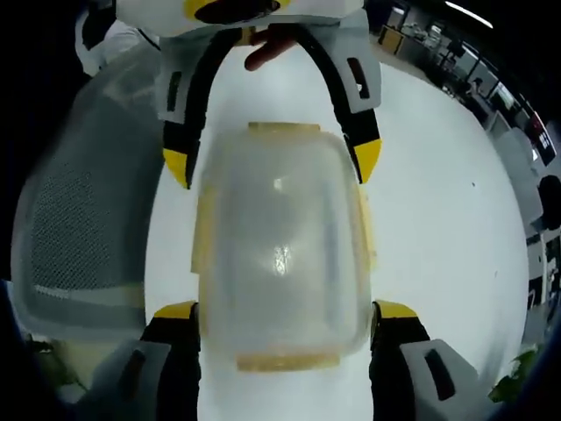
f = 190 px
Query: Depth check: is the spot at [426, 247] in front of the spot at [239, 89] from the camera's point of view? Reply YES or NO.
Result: YES
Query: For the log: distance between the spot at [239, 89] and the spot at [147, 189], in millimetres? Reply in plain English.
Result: Looks like 231 mm.
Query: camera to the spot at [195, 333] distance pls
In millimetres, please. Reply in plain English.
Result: 70 mm from the camera.
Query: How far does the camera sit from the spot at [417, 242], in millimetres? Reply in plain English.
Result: Its depth is about 193 mm.
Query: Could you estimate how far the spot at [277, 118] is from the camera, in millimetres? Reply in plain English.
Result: It's roughly 245 mm from the lens.
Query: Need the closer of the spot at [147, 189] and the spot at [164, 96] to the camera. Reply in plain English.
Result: The spot at [164, 96], it seems.
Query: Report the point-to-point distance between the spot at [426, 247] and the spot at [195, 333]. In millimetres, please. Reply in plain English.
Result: Around 263 mm, point to point.
